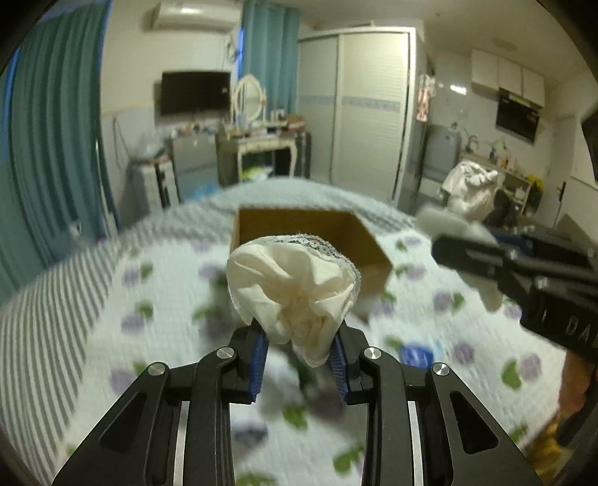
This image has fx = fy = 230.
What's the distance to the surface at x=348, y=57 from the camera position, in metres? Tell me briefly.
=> 1.77 m, roughly.
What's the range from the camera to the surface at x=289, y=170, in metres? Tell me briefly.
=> Estimated at 2.47 m.
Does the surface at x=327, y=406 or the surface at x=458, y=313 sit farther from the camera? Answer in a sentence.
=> The surface at x=458, y=313 lies farther out.
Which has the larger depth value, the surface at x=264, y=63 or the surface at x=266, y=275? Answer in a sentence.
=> The surface at x=264, y=63 is more distant.
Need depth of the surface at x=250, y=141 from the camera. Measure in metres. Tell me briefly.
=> Maybe 1.90 m.
